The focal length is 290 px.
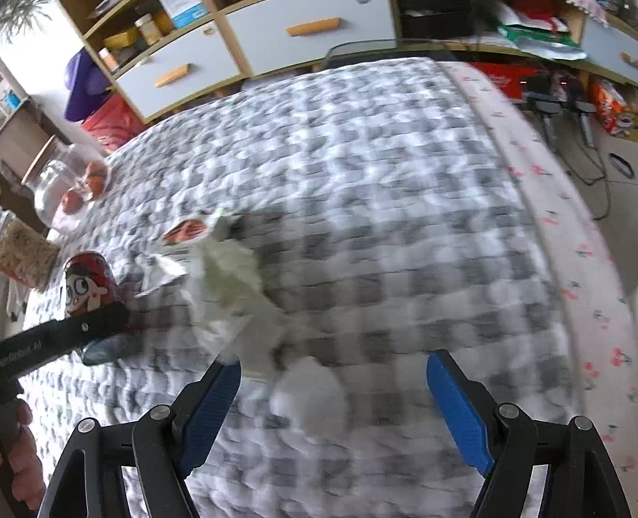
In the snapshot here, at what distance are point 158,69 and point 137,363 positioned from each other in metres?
0.78

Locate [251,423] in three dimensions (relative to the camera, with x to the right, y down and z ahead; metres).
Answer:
(-0.040, 0.093, 0.141)

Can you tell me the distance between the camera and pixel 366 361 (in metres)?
0.14

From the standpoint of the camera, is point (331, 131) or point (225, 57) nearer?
point (331, 131)

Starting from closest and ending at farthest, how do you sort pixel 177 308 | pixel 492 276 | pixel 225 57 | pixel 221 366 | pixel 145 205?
pixel 221 366 < pixel 492 276 < pixel 177 308 < pixel 145 205 < pixel 225 57

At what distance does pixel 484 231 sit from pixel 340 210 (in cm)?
9.5

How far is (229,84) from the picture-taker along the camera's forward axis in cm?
65.8

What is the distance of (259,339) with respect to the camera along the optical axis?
133 millimetres

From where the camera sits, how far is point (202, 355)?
0.558ft

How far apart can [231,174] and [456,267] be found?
7.90 inches

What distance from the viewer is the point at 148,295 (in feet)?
0.68

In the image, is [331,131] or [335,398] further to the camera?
[331,131]

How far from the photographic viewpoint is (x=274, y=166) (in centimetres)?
23.1

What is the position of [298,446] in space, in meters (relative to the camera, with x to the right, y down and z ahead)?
(-0.012, 0.099, 0.129)

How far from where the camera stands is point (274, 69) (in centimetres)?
61.2

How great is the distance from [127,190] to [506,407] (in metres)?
0.40

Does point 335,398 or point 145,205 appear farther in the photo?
point 145,205

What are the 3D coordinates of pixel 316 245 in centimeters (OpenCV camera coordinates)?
(-0.2, -0.8, 18.3)

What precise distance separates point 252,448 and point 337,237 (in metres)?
0.14

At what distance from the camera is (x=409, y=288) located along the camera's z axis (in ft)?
0.50

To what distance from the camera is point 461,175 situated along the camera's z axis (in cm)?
17.8

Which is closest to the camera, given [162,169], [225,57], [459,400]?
[459,400]

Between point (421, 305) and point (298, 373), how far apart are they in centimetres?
7.6
